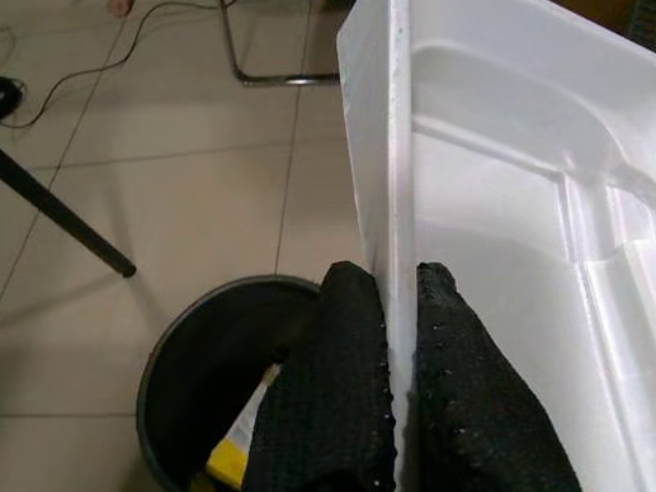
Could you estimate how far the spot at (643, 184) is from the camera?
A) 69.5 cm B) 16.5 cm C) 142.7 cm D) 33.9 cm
B
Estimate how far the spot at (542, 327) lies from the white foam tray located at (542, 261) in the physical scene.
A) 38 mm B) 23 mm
B
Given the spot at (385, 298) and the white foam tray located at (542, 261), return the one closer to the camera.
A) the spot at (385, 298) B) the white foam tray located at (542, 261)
A
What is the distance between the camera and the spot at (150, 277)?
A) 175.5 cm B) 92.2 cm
B
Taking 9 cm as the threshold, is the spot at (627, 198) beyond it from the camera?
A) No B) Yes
B
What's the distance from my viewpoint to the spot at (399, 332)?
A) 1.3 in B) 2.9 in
B
